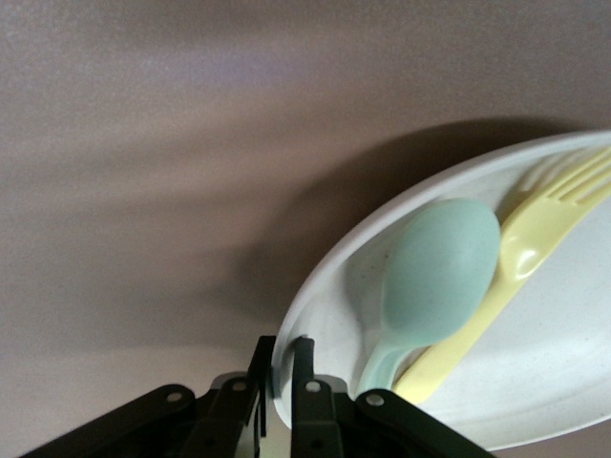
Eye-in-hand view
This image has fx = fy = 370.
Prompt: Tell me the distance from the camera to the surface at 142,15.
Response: 8.8 centimetres

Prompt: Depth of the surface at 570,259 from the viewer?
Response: 14.8 centimetres

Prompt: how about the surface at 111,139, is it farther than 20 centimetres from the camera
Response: no

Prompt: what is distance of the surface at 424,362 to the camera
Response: 17.1 centimetres

